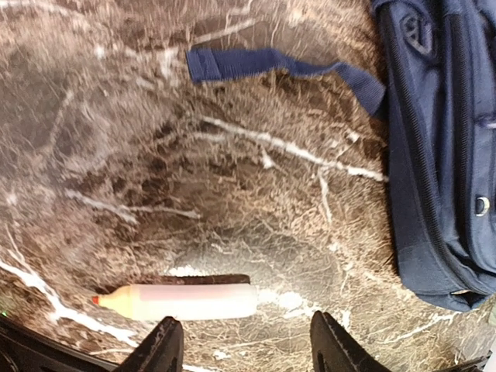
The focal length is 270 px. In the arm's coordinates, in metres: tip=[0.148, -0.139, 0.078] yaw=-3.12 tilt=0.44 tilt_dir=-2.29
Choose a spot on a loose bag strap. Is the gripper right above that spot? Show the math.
Loose bag strap: pixel (271, 65)
Spot straight below the gripper: (212, 263)
Offset right in the picture: about 0.034 m
Offset up in the picture: about 0.116 m
Picture right, in the arm's axes = (cos(yaw), sin(yaw)) = (cos(-3.12), sin(-3.12)) = (-1.000, -0.022)
Picture up, in the arm's axes = (-sin(yaw), cos(yaw)) = (0.022, -1.000)
Move = offset right * picture right + offset up * picture up = 0.034 * (-1.000, -0.022) + 0.116 * (0.022, -1.000) = (-0.031, -0.117) m
Target = tip + move = (0.148, -0.139) + (-0.031, -0.117) = (0.117, -0.256) m
Distance to move = sqrt((-0.031)^2 + (-0.117)^2) = 0.121 m
Lined up (within 0.02 m)? 0.121 >= 0.02, so no
